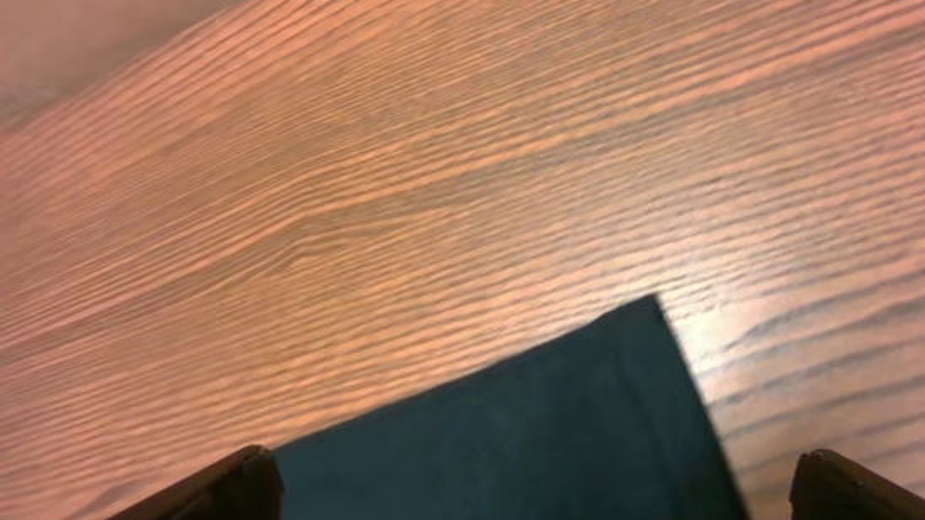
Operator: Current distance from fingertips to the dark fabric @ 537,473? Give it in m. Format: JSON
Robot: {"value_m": 0.117}
